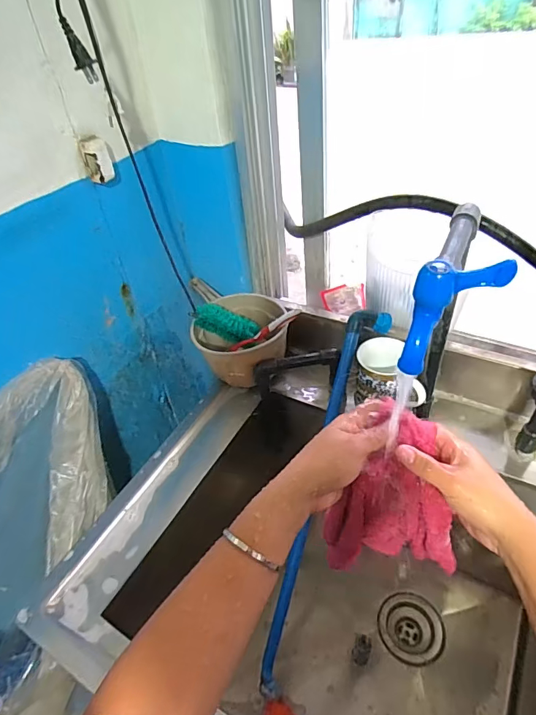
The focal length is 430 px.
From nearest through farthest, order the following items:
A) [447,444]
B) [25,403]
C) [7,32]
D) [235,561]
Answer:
[235,561] < [447,444] < [7,32] < [25,403]

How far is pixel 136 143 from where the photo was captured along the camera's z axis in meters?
0.717

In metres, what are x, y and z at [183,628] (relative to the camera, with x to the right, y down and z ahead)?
(-0.062, 0.199, 0.316)

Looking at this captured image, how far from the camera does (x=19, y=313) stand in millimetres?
699

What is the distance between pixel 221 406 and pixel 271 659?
1.442 ft

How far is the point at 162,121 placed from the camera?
73.3 centimetres

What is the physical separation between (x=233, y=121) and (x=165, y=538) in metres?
0.652

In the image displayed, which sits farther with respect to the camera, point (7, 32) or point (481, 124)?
point (481, 124)

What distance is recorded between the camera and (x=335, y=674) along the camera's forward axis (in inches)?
30.45

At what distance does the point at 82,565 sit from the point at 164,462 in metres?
0.181

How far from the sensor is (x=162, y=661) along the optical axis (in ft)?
1.004

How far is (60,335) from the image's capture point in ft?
2.466

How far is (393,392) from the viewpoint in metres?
0.675

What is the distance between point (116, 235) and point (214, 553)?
57.2 cm

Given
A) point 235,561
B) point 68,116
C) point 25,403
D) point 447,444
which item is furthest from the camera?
point 25,403

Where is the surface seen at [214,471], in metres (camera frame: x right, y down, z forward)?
(-0.087, 0.184, 0.697)

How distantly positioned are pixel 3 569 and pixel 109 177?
0.694 m

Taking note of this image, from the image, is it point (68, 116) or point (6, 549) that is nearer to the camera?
point (68, 116)

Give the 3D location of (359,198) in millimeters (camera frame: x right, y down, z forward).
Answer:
(165, -289, 785)

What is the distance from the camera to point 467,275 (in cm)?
32.2

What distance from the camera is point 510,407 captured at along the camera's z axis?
0.697 m

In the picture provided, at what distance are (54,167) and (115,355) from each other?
33.8 centimetres

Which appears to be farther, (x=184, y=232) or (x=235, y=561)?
(x=184, y=232)
